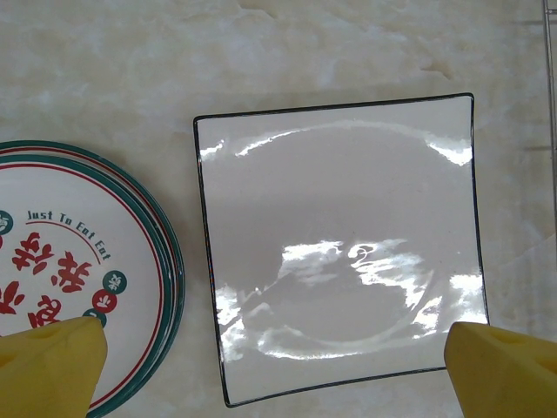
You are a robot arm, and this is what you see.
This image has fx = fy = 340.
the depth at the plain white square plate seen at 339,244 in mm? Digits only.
279
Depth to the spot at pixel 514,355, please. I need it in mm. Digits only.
71
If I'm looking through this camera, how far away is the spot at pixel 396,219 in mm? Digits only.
283
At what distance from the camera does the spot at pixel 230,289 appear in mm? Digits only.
262
